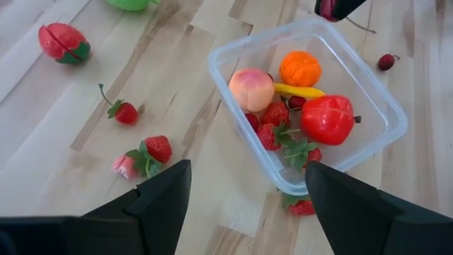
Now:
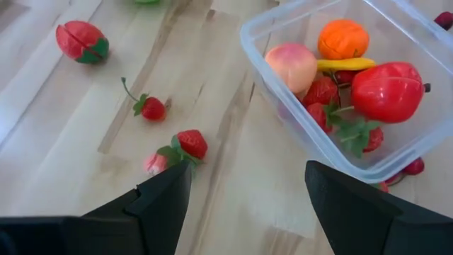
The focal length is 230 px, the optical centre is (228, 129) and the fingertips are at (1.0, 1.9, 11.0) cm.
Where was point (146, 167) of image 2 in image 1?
[115, 166]
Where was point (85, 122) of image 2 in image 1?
[61, 120]
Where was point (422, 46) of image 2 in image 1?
[360, 85]
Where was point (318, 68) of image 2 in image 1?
[275, 92]
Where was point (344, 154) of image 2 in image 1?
[281, 170]
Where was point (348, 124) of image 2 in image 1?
[293, 143]
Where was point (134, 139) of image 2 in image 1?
[106, 140]
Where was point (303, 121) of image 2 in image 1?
[251, 141]
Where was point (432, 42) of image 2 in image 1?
[367, 83]
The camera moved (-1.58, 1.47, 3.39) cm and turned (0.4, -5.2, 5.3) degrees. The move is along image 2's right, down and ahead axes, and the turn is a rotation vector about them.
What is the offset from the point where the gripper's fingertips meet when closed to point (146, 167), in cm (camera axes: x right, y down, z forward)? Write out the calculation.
Same point in image 1: (115, 166)
Lens distortion: small
Without the rotation = (115, 166) rotated by (-0.4, 5.2, -5.3) degrees = (143, 175)
Shift in y = 175 − 167 = 8 px, too small to triangulate
Depth ≈ 20.4 cm
Right of the camera = (x − centre x) × depth ÷ focal length = (146 − 228) × 20.4 ÷ 230 = -7.3 cm
Down from the camera = (y − centre y) × depth ÷ focal length = (167 − 129) × 20.4 ÷ 230 = 3.4 cm
From the fingertips = (right, down, depth) − fingertips = (-7.3, 3.4, 20.4) − (1.0, 1.9, 11.0) = (-8.3, 1.5, 9.4) cm
If I closed now, would that point be between the fingertips? no
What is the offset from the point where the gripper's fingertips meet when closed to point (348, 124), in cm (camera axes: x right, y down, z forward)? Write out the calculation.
Same point in image 1: (293, 143)
Lens distortion: small
Without the rotation = (293, 143) rotated by (-0.4, 5.2, -5.3) degrees = (317, 138)
Shift in x = 317 − 348 = -31 px
Pixels from centre = 317 − 228 = 89 px
Depth = (focal length × move right − pixels from centre × move ahead) ÷ shift = (230 × (-1.58) − 89 × 3.39) ÷ (-31) = (-363.4 − 301.71) ÷ (-31) = -665.11 ÷ (-31) = 21.5 cm
Right of the camera = (x − centre x) × depth ÷ focal length = (348 − 228) × 21.5 ÷ 230 = 11.2 cm
Down from the camera = (y − centre y) × depth ÷ focal length = (124 − 129) × 21.5 ÷ 230 = -0.5 cm
From the fingertips = (right, down, depth) − fingertips = (11.2, -0.5, 21.5) − (1.0, 1.9, 11.0) = (10.2, -2.4, 10.5) cm
If I closed now, would that point be between the fingertips? no
